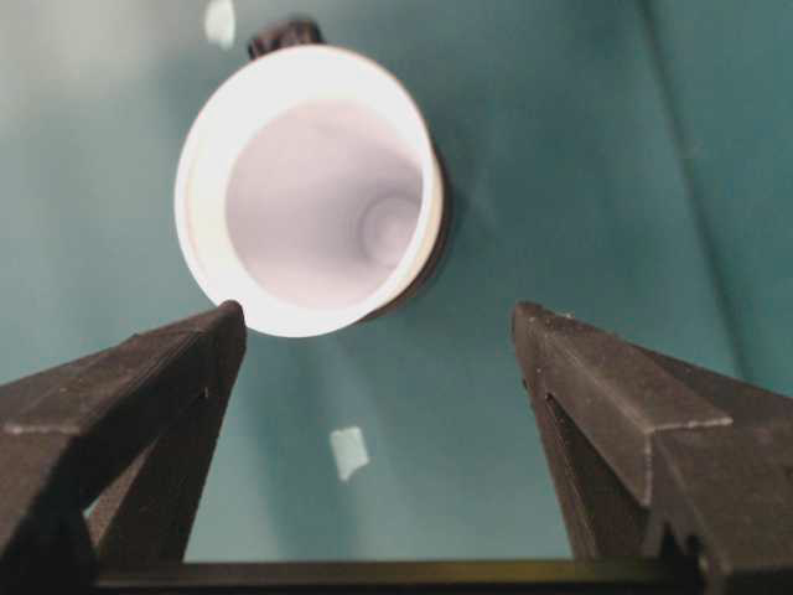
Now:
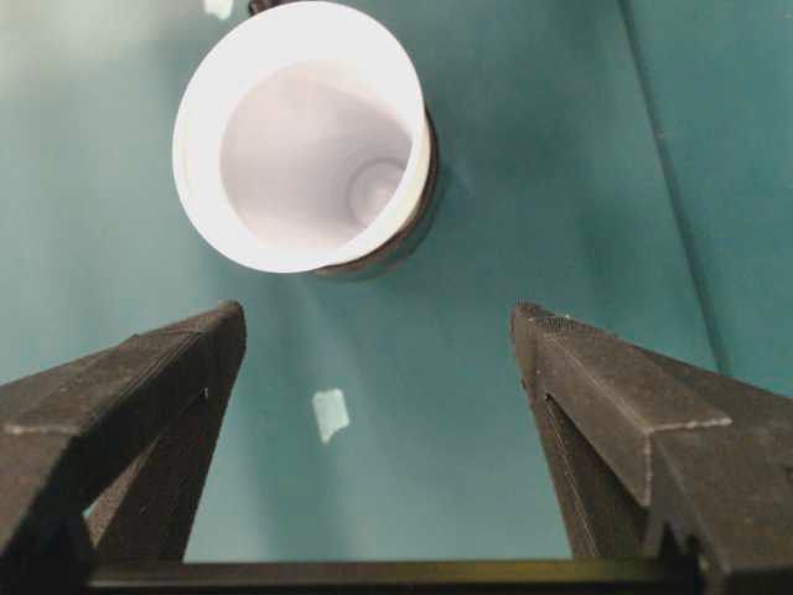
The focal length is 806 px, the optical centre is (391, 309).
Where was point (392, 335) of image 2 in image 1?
[411, 371]
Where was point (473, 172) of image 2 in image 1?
[491, 200]
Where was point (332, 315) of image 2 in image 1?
[349, 352]
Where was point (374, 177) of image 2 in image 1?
[388, 210]
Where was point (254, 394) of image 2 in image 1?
[272, 435]
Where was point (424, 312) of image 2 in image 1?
[443, 347]
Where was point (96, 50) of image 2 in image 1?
[97, 84]
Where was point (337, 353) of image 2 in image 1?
[355, 391]
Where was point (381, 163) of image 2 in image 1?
[390, 197]
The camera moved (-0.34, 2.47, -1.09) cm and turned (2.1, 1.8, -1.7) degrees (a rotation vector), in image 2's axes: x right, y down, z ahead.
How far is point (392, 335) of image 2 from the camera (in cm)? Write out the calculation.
Same point in image 1: (411, 371)
Lens distortion: small
With the camera's turn undone = (411, 371) rotated by (-2.1, -1.8, 1.7) degrees = (383, 401)
Disparity in y = 401 − 335 = 66 px
Pixels from centre = 401 − 309 = 92 px
Depth = (focal length × move down − pixels from centre × move ahead) ÷ disparity = (806 × 2.47 − 92 × (-1.09)) ÷ 66 = (1990.82 − (-100.28)) ÷ 66 = 2091.1 ÷ 66 = 31.7 cm
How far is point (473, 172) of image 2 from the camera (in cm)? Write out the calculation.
Same point in image 1: (491, 200)
Lens distortion: small
With the camera's turn undone = (491, 200) rotated by (-2.1, -1.8, 1.7) degrees = (468, 233)
Disparity in y = 233 − 172 = 61 px
Pixels from centre = 233 − 309 = -76 px
Depth = (focal length × move down − pixels from centre × move ahead) ÷ disparity = (806 × 2.47 − (-76) × (-1.09)) ÷ 61 = (1990.82 − 82.84) ÷ 61 = 1907.98 ÷ 61 = 31.3 cm
